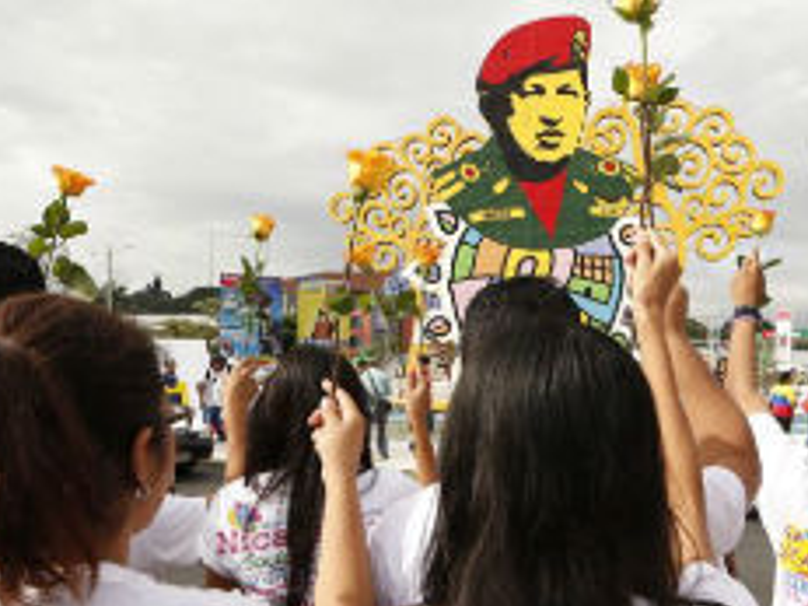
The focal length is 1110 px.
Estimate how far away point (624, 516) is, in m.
1.03
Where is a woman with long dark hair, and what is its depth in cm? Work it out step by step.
Position in the image: (285, 481)
Edges: (260, 597), (313, 345)
Size in pixels = sqrt((313 - 260)^2 + (597 - 345)^2) = 258 px
True size ≈ 45.7 cm
Depth = focal length * true size / size in pixels = 1110 * 45.7 / 258 = 196.6 cm
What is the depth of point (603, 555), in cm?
100.9
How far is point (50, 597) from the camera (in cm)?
106.0
